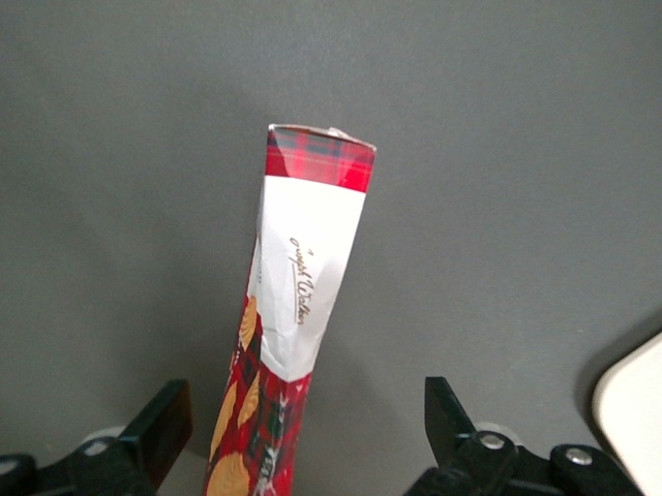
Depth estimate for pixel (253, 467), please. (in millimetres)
158mm
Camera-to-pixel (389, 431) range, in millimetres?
276mm
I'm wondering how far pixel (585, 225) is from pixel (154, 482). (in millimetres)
283mm
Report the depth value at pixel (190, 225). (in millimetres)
243mm
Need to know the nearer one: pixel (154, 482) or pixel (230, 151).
pixel (154, 482)
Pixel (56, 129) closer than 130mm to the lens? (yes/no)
no
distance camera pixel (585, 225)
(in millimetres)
269mm
